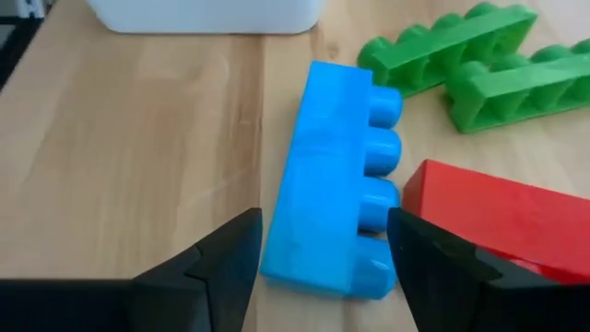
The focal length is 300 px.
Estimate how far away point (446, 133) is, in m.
0.195
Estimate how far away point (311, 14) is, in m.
0.225
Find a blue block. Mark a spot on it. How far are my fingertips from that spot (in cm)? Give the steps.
Where the fingertips would meet: pixel (325, 217), depth ≈ 10.9 cm
Blue block: pixel (331, 175), depth ≈ 14.2 cm
Forward = object depth - fingertip depth = 14.2 - 10.9 = 3.3 cm
Right of the fingertips ≈ 0.6 cm
Down from the fingertips ≈ -1.4 cm
Distance = √(forward² + right² + down²) = √(3.3² + 0.6² + (-1.4)²) = 3.6 cm
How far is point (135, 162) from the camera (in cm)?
18.3
